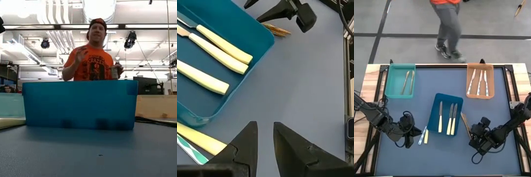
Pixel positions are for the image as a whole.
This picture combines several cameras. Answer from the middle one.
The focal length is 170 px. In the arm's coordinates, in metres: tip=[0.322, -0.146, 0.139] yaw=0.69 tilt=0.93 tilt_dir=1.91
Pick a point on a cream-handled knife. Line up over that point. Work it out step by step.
Cream-handled knife: at (192, 136)
Where the gripper would land: (212, 161)
Error right in the picture ≈ -0.028 m
Error up in the picture ≈ 0.027 m
Picture right, in the arm's axes = (cos(yaw), sin(yaw)) = (cos(0.69), sin(0.69)) = (0.771, 0.637)
Picture up, in the arm's axes = (-sin(yaw), cos(yaw)) = (-0.637, 0.771)
Move = error right × picture right + error up × picture up = -0.028 × (0.771, 0.637) + 0.027 × (-0.637, 0.771) = (-0.039, 0.003) m
New position = tip + move = (0.322, -0.146) + (-0.039, 0.003) = (0.283, -0.143) m
Length of the move = √((-0.039)² + 0.003²) = 0.039 m
Lined up to begin with (within 0.02 m)? 0.039 ≥ 0.02, so no
